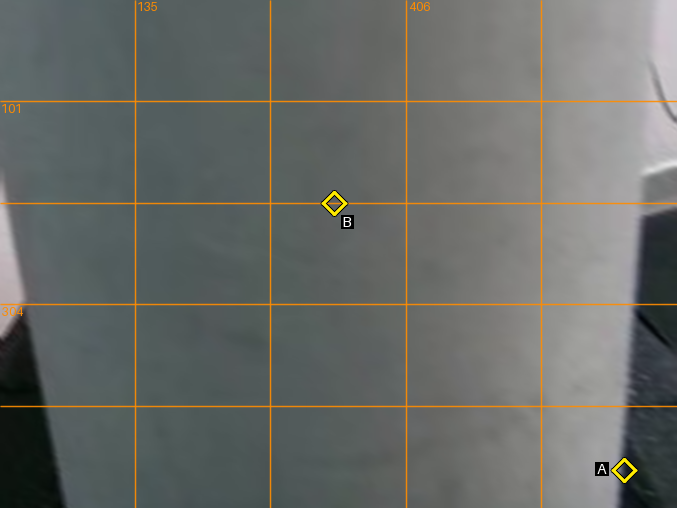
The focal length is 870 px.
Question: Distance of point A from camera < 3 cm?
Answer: No

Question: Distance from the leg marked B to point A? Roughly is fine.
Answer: 3 cm

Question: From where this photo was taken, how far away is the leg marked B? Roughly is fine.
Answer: 5 cm

